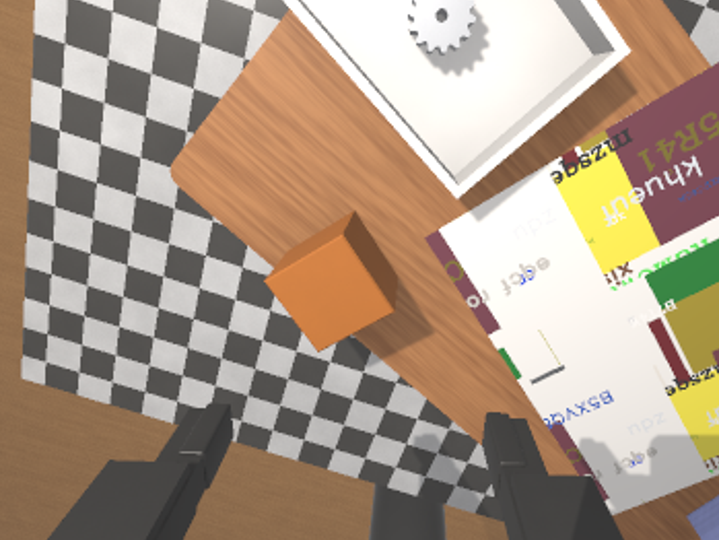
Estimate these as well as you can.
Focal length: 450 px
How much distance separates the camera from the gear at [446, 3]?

23.2 cm

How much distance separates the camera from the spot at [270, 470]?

165.5 cm

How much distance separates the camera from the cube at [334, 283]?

26.3 cm

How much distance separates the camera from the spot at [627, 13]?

24.2 cm

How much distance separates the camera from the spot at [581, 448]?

35.3 cm

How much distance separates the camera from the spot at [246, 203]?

31.1 cm

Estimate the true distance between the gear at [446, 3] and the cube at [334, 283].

16.2 cm

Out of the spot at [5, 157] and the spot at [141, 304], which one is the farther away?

The spot at [5, 157]

